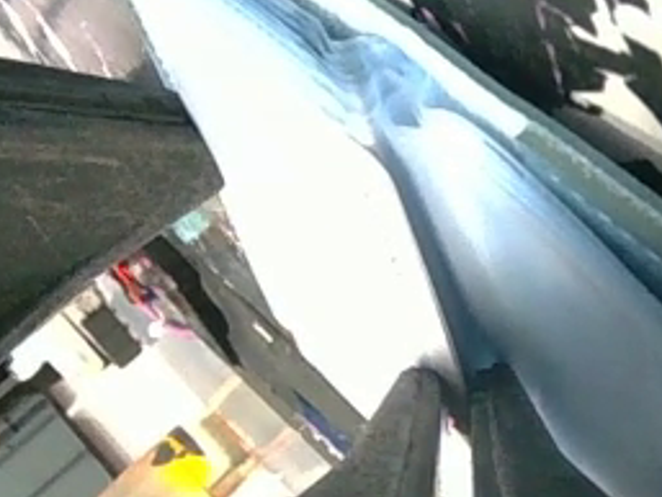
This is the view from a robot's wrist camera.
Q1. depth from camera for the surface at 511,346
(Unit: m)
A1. about 0.129 metres

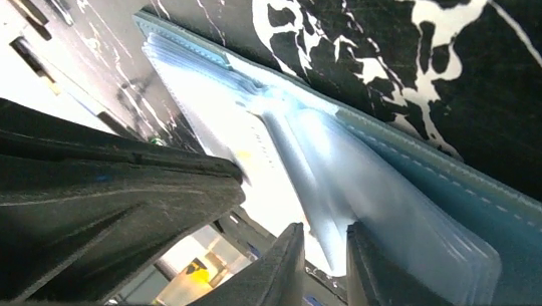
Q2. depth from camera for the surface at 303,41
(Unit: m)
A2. about 0.096 metres

